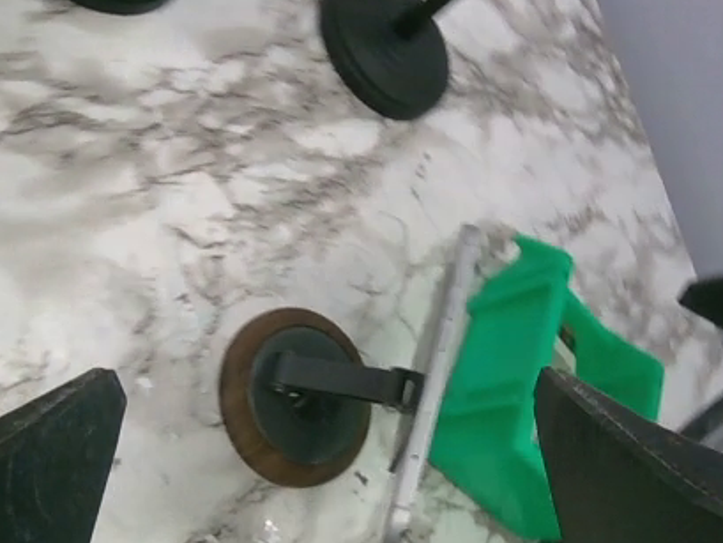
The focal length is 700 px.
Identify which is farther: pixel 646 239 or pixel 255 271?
pixel 646 239

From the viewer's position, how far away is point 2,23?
32.0cm

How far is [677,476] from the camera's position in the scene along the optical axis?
8.5cm

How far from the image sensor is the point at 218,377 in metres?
0.34

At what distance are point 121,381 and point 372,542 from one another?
0.531 feet

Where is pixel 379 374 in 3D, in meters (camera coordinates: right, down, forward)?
(0.008, 0.048, 0.323)

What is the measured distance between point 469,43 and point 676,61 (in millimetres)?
308

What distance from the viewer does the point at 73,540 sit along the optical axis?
0.12 m

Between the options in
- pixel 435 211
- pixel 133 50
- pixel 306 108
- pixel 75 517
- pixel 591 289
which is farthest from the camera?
pixel 591 289

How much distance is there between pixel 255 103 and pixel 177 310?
0.455ft

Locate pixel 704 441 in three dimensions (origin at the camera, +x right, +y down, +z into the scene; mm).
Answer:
(324, 161, 647)

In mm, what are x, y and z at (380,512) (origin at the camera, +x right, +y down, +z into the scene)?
(11, 133, 378)

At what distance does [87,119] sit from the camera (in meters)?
0.33

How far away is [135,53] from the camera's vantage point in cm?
36.2

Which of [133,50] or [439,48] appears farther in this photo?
[439,48]

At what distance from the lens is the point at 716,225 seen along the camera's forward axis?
0.74m

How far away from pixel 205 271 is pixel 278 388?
0.07 metres

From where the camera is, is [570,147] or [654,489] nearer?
[654,489]

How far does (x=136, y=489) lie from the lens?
0.30 m

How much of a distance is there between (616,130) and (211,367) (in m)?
0.53

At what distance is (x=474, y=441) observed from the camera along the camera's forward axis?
1.242 ft

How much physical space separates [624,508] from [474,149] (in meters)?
0.46

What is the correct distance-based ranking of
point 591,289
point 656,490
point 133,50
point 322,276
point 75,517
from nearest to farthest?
1. point 656,490
2. point 75,517
3. point 133,50
4. point 322,276
5. point 591,289
